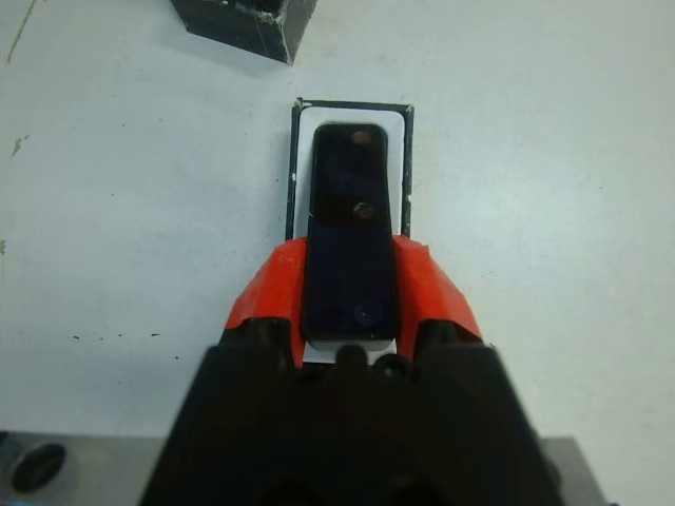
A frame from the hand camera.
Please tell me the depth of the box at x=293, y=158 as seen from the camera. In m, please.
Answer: 0.124
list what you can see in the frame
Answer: A gripper with red fingertips, a glossy black rectangular object, a dark-edged white box or tray, part of a dark block, and a grey strip with a hole on a white surface.
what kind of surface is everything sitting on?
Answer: a white, slightly marked flat surface
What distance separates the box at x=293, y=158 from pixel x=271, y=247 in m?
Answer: 0.041
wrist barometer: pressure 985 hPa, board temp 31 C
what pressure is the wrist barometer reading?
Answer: 985 hPa
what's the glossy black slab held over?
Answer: a white rectangle with a dark border
